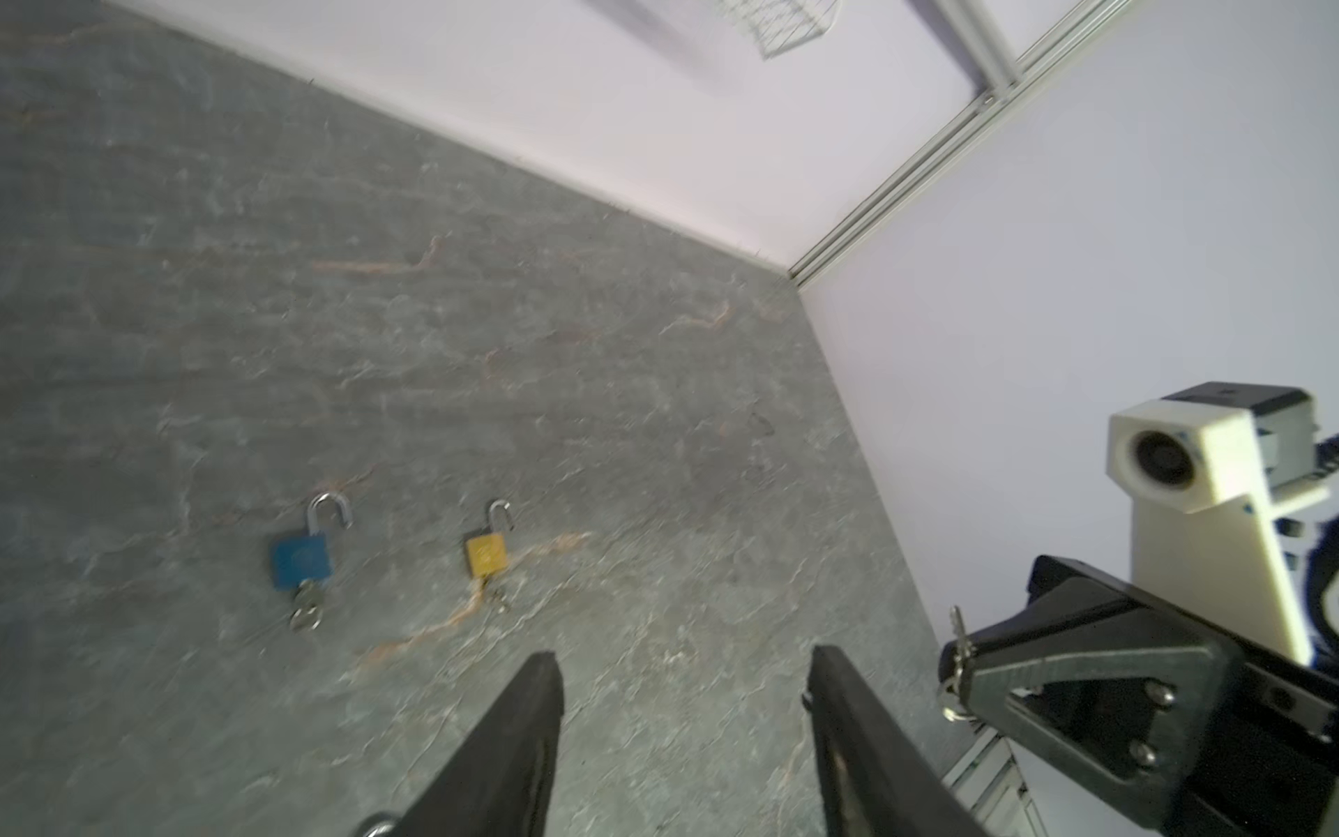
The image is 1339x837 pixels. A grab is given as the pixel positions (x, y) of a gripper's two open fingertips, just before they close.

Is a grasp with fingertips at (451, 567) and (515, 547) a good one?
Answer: Yes

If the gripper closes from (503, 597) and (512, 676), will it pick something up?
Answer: No

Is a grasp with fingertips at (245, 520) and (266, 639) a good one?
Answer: No

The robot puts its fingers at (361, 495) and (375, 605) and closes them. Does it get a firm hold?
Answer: No

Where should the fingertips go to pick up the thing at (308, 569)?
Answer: [[247, 580], [351, 550]]

